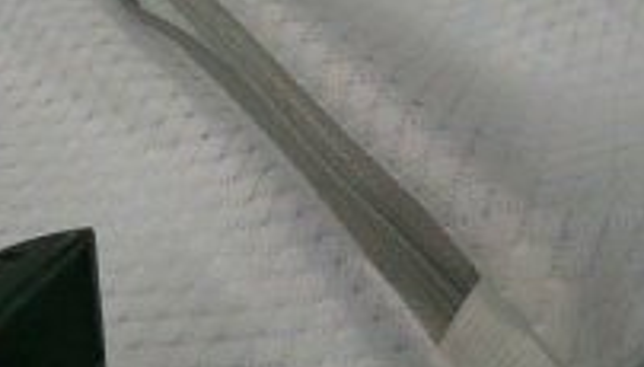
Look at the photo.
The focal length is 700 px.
(1) Judge whether point (202,154) lies more than 20 centimetres away from the camera. Write 1 for yes and 0 for no.
Solution: 0
(2) For point (103,55) and point (610,209), how much farther from the camera is the first? Spell it out.
Solution: Four centimetres
(3) If I'm looking through this camera, how far away is the bag located at (323,138)? Spell it out.
Solution: Fourteen centimetres
(4) For this image, determine the depth of point (135,94). Spell it out.
Solution: Sixteen centimetres
(5) What's the depth to point (543,161)? Spell it out.
Solution: Fourteen centimetres
(6) Estimate the camera's range to point (269,231). Spell it out.
Solution: Fourteen centimetres
(7) Estimate the distance between the camera and point (119,142). Spell it out.
Solution: Sixteen centimetres
